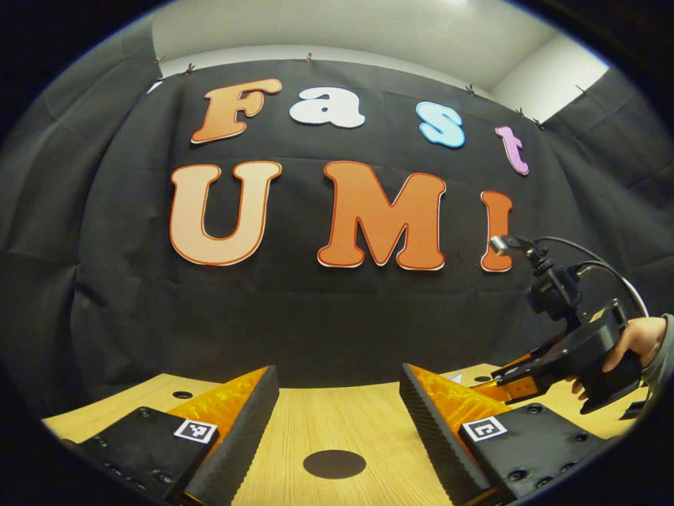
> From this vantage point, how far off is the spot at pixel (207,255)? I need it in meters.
0.546 meters
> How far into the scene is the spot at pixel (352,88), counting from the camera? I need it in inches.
27.6 inches
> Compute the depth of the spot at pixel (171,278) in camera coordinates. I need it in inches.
20.7 inches
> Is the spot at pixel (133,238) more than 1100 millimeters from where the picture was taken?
Nope
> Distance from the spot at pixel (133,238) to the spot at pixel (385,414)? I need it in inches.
32.4 inches
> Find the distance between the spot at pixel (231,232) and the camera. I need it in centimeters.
56.9 centimeters
